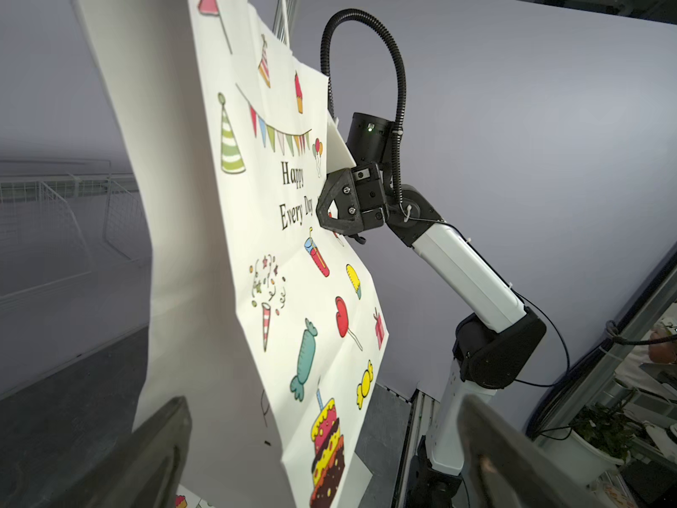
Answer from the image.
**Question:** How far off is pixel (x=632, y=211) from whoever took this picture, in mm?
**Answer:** Looks like 622 millimeters.

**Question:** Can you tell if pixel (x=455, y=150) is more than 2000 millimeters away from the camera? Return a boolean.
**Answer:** false

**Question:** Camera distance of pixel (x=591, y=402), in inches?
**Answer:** Estimated at 28.2 inches.

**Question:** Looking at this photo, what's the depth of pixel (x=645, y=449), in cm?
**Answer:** 98.4 centimeters or so.

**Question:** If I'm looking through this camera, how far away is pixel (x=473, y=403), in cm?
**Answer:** I'd estimate 9.3 centimeters.

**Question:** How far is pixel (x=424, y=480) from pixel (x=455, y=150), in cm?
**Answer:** It comes to 64.8 centimeters.

